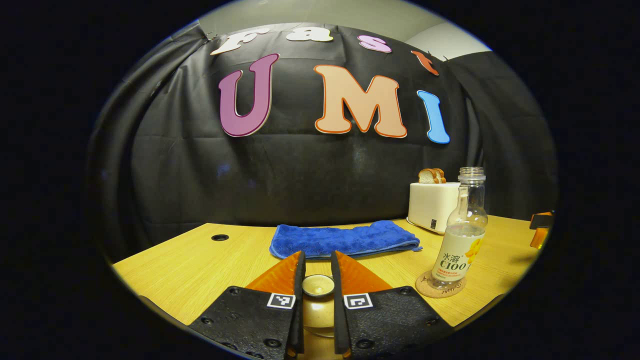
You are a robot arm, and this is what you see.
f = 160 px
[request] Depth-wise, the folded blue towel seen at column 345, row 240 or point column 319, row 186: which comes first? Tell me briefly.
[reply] The folded blue towel seen at column 345, row 240 is the nearer one.
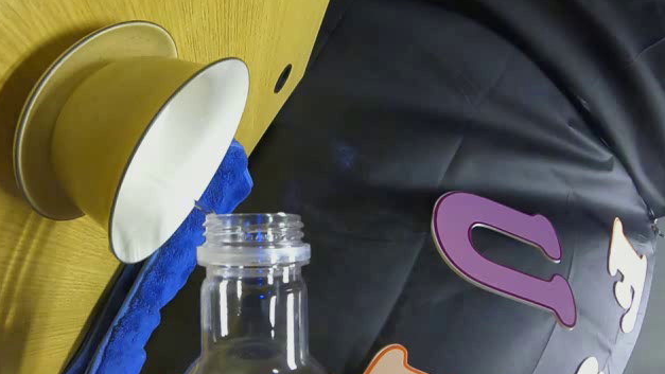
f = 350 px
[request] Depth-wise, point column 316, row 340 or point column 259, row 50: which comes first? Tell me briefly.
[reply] Point column 259, row 50 is the nearer one.
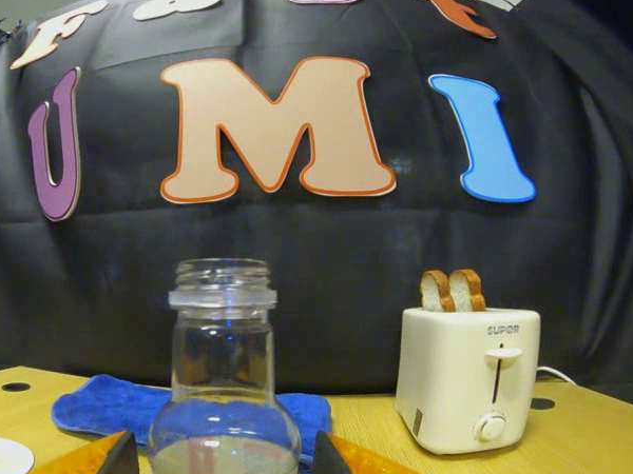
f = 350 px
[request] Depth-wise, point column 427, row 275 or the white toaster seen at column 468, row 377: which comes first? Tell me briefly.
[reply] The white toaster seen at column 468, row 377 is the nearer one.
